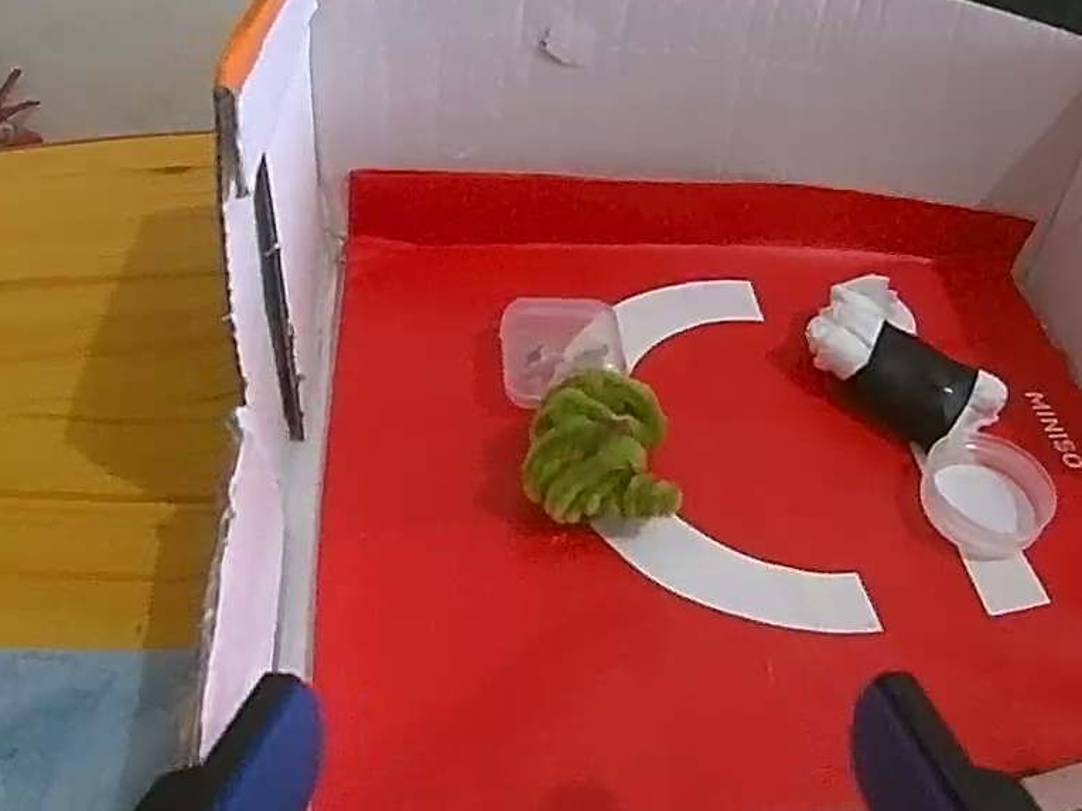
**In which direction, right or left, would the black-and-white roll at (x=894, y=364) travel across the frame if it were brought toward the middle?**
left

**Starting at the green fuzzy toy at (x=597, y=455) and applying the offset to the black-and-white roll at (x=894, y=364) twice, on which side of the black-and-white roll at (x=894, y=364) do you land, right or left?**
right

